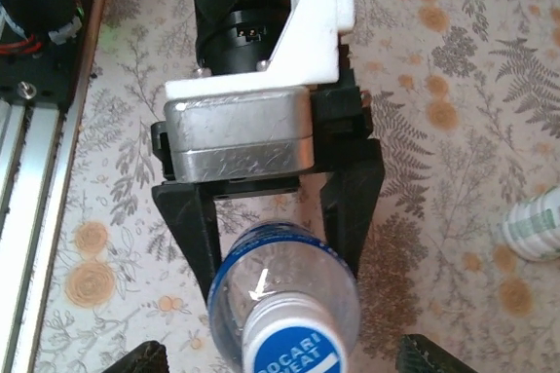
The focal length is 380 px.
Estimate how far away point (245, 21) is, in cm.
17.1
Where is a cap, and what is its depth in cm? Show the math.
Location: (295, 363)
Endpoints: (242, 354), (346, 354)
Span in pixels = 346 - 242 = 104 px
Real span ≈ 2.9 cm
Distance = focal length · real span / span in pixels = 380 · 2.9 / 104 = 10.6 cm
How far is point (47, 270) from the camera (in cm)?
31.4
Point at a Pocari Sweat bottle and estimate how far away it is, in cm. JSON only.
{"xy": [284, 312], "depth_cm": 10.7}
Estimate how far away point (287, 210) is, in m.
0.37
